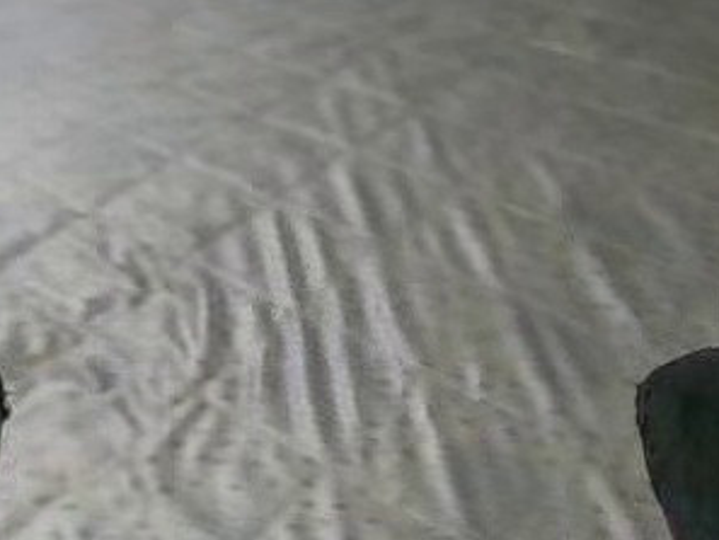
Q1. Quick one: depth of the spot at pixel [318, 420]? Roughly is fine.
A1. 55 centimeters

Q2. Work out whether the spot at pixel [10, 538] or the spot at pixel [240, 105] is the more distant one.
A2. the spot at pixel [240, 105]

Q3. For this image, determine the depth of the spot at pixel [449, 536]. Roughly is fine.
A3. 49 centimeters

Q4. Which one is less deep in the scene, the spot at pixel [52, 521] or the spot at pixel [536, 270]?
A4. the spot at pixel [52, 521]

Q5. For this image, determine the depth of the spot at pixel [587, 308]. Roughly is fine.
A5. 64 centimeters

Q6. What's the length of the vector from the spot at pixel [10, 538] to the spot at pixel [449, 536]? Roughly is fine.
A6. 22 centimeters

